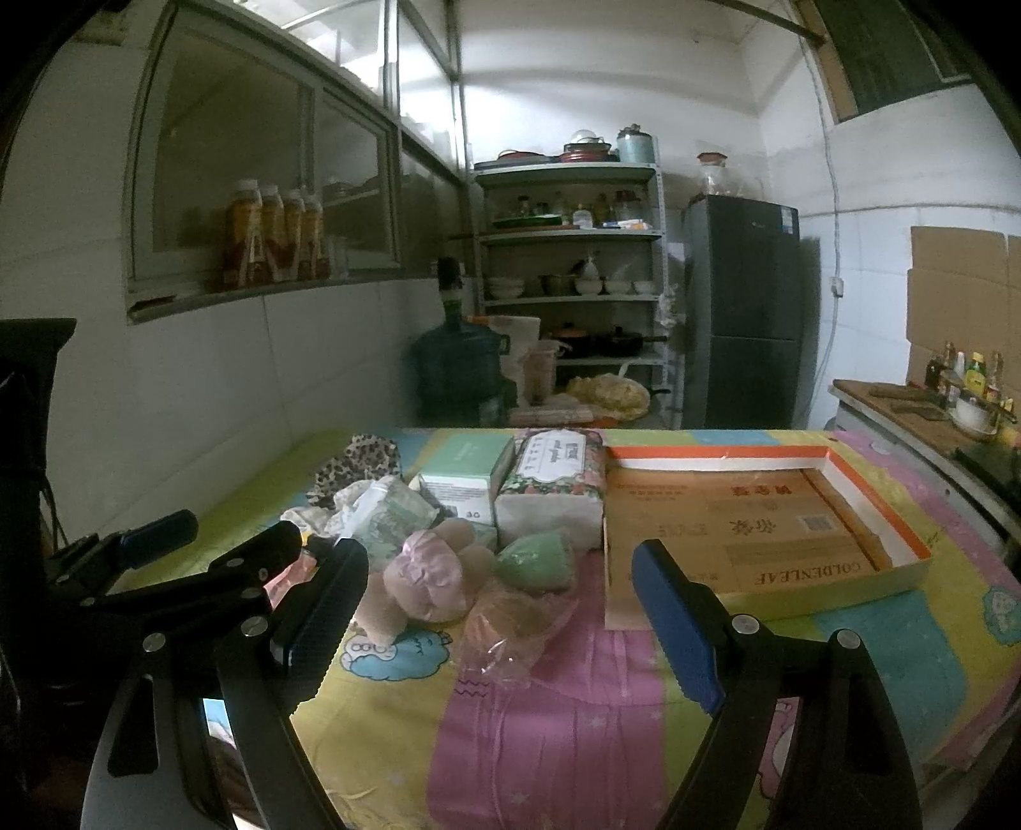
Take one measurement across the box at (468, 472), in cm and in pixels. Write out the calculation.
Physical size ≈ 7.0 cm
Opposite edges: (427, 460), (502, 482)
Size in the image = √((502 - 427)² + (482 - 460)²) = 78 px
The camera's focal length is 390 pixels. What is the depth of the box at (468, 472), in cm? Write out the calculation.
Depth = focal length · physical size / size in the image = 390 · 7.0 / 78 = 35.0 cm
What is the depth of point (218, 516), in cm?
39.8
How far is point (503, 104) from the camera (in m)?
1.834
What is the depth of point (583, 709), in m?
0.178
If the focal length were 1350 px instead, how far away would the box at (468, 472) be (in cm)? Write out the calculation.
Depth = focal length · physical size / size in the image = 1350 · 7.0 / 78 = 121.2 cm
